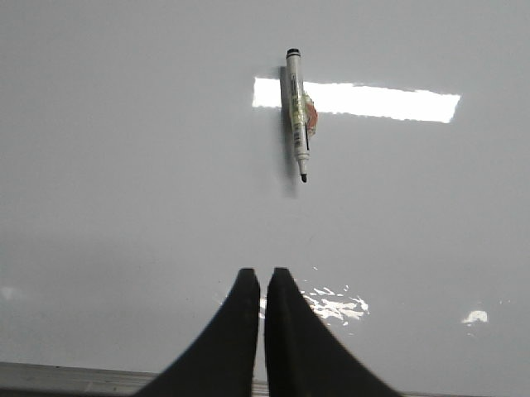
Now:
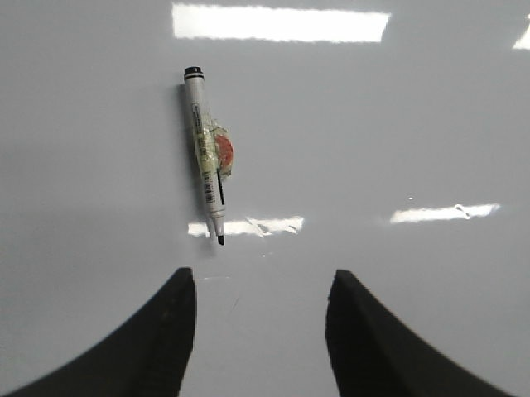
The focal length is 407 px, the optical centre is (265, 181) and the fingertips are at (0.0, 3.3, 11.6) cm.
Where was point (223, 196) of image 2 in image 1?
[308, 145]
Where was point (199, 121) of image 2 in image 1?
[294, 86]
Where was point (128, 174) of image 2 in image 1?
[236, 124]
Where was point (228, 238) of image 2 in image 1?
[309, 178]
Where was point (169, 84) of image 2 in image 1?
[273, 64]
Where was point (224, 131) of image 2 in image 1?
[312, 102]
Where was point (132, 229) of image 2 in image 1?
[233, 165]
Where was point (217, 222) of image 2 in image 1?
[302, 163]
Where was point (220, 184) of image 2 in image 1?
[306, 135]
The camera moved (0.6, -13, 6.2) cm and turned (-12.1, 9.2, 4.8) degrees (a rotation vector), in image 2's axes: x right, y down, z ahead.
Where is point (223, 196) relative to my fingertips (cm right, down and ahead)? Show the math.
Same point in image 1: (308, 145)
Lens distortion: small
Corrected for the turn = (308, 145) rotated by (12.1, -9.2, -4.8) degrees = (236, 55)
Shift in y = 55 - 196 = -141 px
Pixels from centre = 55 - 181 = -126 px
Depth = (focal length * move down - pixels from centre * move ahead) / shift = (407 * (-13) - (-126) * 6.2) / (-141) = (-5291 - (-781.2)) / (-141) = -4509.8 / (-141) = 32.0 cm
Right of the camera = (x - centre x) * depth / focal length = (223 - 265) * 32.0 / 407 = -3.3 cm
Down from the camera = (y - centre y) * depth / focal length = (196 - 181) * 32.0 / 407 = 1.2 cm
Offset = (right, down, depth) - fingertips = (-3.3, 1.2, 32.0) - (0.0, 3.3, 11.6) = (-3.3, -2.1, 20.4) cm
Is that point where the fingertips would close? no
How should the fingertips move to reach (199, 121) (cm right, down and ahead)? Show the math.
Same point in image 1: (294, 86)
Lens distortion: small
Corrected for the turn = (294, 86) rotated by (12.1, -9.2, -4.8) degrees = (215, -11)
Shift in y = -11 - 121 = -132 px
Pixels from centre = -11 - 181 = -192 px
Depth = (focal length * move down - pixels from centre * move ahead) / shift = (407 * (-13) - (-192) * 6.2) / (-132) = (-5291 - (-1190.4)) / (-132) = -4100.6 / (-132) = 31.1 cm
Right of the camera = (x - centre x) * depth / focal length = (199 - 265) * 31.1 / 407 = -5.0 cm
Down from the camera = (y - centre y) * depth / focal length = (121 - 181) * 31.1 / 407 = -4.6 cm
Offset = (right, down, depth) - fingertips = (-5.0, -4.6, 31.1) - (0.0, 3.3, 11.6) = (-5.0, -7.9, 19.5) cm
Is that point where the fingertips would close? no
